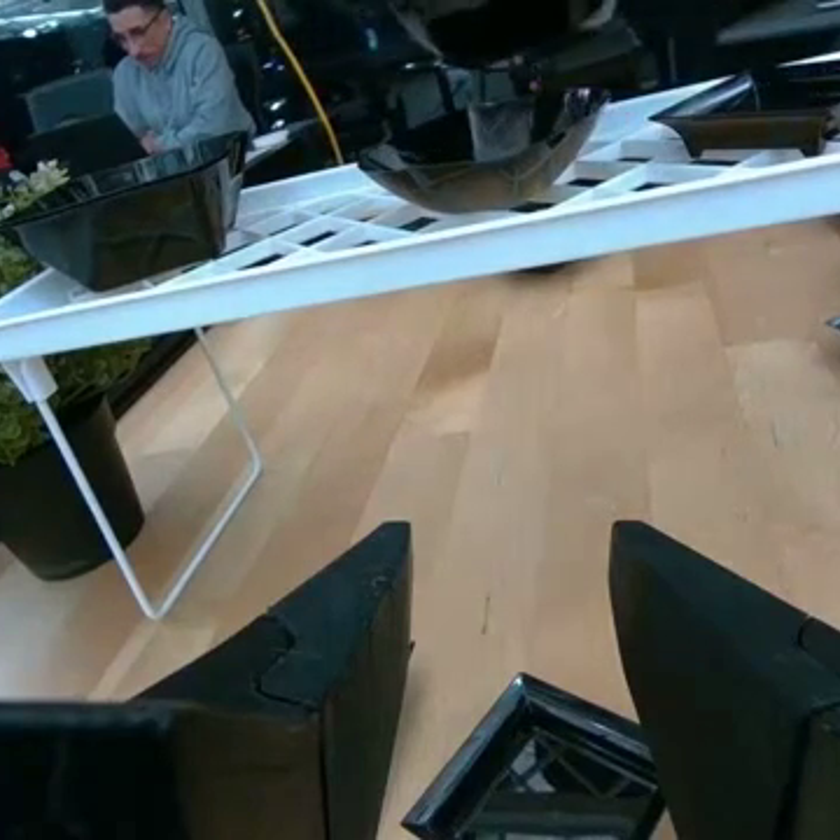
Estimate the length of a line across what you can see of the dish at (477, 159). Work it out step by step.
Physical size: about 6.8 cm
Edge pixels: (372, 177), (586, 139)
Apparent size = sqrt((586 - 372)^2 + (177 - 139)^2) = 217 px
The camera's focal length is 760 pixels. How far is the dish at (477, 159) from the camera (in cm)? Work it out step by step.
Distance = focal length * physical size / apparent size = 760 * 6.8 / 217 = 23.8 cm
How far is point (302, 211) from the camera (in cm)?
33.1
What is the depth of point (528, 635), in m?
0.285
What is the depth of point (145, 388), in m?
0.607
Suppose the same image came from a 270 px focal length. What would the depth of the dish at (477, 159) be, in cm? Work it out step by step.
Distance = focal length * physical size / apparent size = 270 * 6.8 / 217 = 8.5 cm
